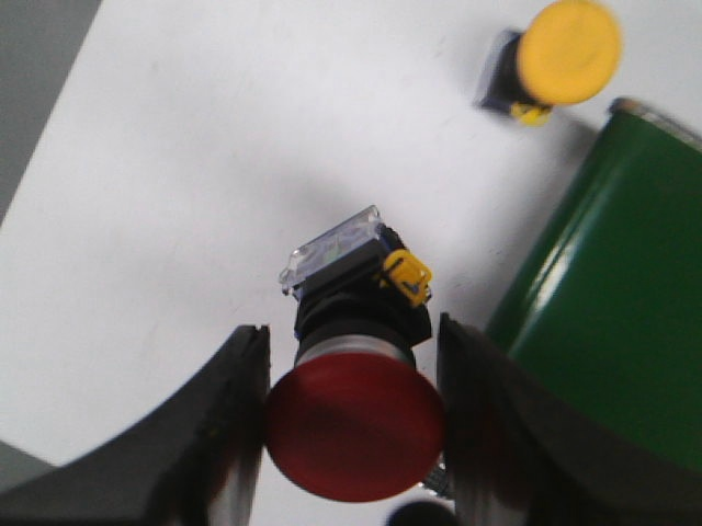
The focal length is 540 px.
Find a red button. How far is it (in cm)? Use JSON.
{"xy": [353, 423], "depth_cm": 10.9}
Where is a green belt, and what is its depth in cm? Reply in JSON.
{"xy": [614, 319], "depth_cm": 22.7}
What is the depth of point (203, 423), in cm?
7.8
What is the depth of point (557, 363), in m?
0.23
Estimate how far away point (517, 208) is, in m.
0.29
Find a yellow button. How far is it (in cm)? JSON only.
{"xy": [567, 53], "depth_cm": 20.5}
